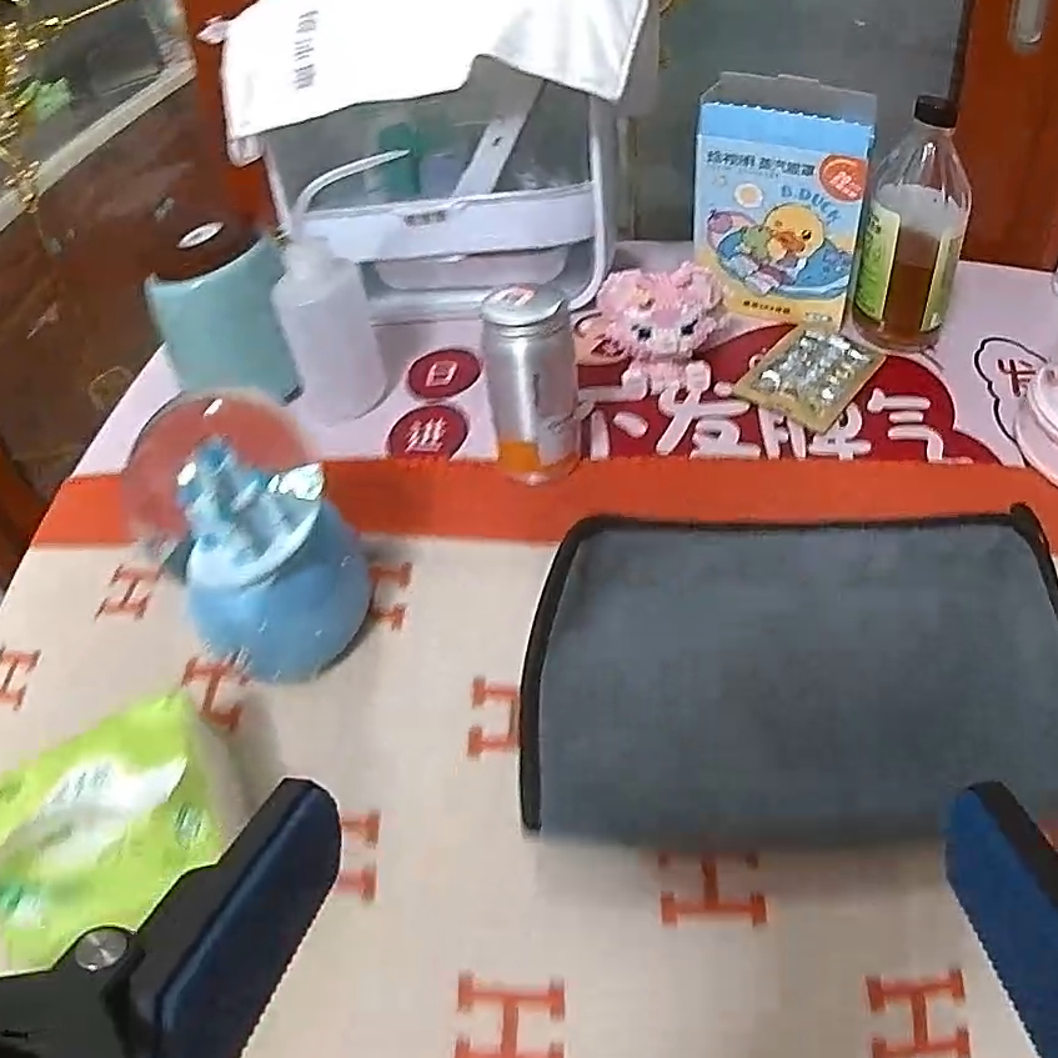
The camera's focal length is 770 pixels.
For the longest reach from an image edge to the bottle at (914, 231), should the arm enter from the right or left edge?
left
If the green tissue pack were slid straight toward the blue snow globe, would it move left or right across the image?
right
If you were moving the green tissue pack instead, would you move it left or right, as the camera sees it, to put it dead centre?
right
